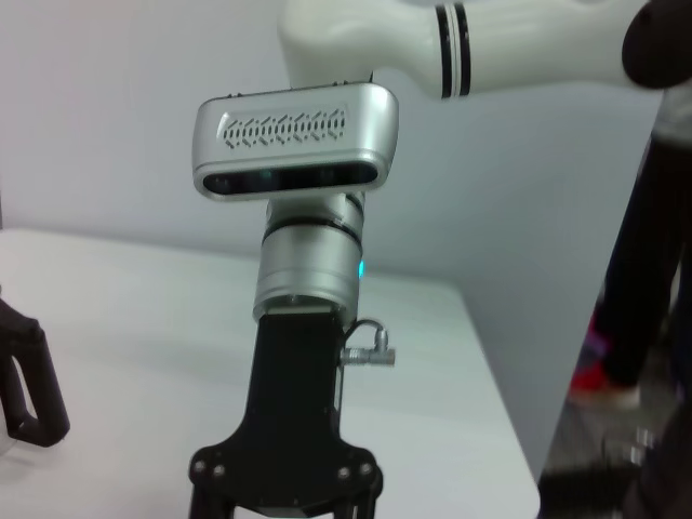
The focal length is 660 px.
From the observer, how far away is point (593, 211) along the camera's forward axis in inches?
33.73

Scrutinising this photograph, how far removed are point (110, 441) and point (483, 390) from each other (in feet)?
1.122

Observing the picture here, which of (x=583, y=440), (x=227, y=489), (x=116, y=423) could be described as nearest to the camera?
(x=227, y=489)

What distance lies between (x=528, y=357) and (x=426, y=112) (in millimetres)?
384

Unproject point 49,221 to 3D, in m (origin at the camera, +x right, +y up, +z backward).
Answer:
(-0.368, 0.054, -0.843)

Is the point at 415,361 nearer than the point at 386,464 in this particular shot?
No

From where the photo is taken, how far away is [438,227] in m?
0.860

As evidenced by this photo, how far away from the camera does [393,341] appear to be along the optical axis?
702 millimetres

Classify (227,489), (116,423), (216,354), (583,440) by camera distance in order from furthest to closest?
1. (583,440)
2. (216,354)
3. (116,423)
4. (227,489)

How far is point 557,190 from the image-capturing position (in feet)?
2.763

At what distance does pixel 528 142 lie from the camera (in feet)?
2.671

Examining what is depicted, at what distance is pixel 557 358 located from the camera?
94.8 centimetres

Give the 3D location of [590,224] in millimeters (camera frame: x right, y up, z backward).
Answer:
(328, 51, -864)

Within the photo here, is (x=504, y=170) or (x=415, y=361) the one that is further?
(x=504, y=170)

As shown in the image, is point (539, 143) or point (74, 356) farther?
point (539, 143)

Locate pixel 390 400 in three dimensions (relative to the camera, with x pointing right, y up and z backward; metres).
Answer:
(0.048, -0.126, -0.603)

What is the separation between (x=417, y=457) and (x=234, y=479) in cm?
27.5

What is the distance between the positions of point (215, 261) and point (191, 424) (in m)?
0.320

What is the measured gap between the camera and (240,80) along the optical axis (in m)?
0.788

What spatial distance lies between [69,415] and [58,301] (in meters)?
0.194

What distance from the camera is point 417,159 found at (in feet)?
2.703

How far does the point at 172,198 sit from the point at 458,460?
496 mm

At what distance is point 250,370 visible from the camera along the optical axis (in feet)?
2.013
